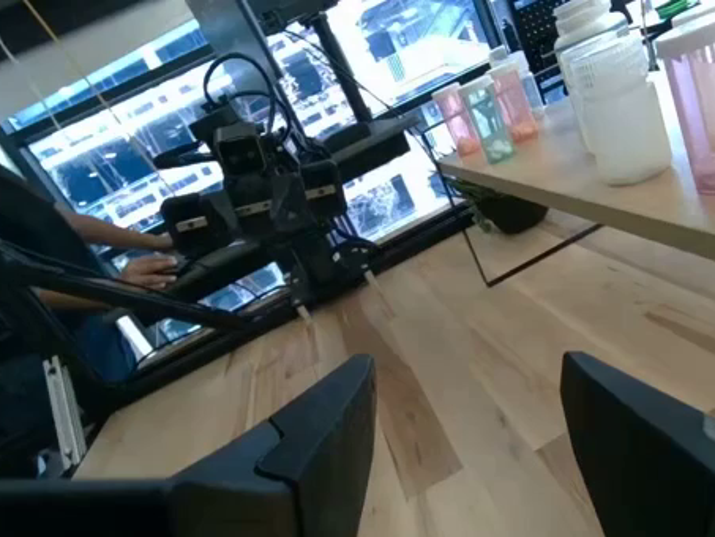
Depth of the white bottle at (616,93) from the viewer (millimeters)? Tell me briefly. The estimated depth of the white bottle at (616,93) from the camera is 225 millimeters.
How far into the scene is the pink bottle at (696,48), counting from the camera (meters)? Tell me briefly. From the viewpoint of this photo, the pink bottle at (696,48) is 0.173 meters away.
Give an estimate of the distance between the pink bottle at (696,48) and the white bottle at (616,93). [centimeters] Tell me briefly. The pink bottle at (696,48) and the white bottle at (616,93) are 5.2 centimeters apart.
